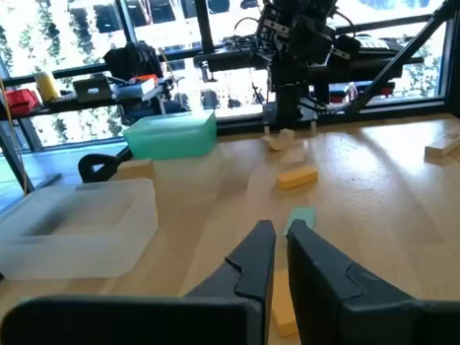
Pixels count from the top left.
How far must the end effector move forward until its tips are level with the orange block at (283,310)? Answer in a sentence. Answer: The along-axis distance from the fingertips to the orange block at (283,310) works out to 126 mm.
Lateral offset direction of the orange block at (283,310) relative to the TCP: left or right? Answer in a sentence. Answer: To reach the orange block at (283,310), the hand has to go right.
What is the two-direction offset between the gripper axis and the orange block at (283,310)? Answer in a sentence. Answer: Move the gripper 17 mm to the right and 146 mm down.
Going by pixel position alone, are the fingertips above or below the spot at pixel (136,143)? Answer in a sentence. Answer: In the photo, the fingertips are below the spot at pixel (136,143).
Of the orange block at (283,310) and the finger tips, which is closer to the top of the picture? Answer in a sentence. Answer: The finger tips are closer to the top edge than the orange block at (283,310).
